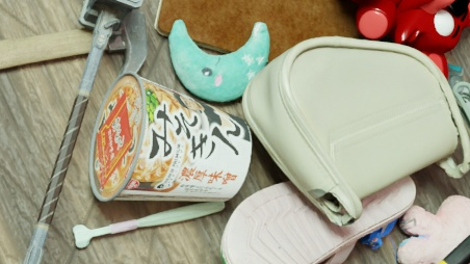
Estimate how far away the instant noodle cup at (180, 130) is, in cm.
91.9
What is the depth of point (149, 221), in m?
0.93
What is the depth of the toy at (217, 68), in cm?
99.0
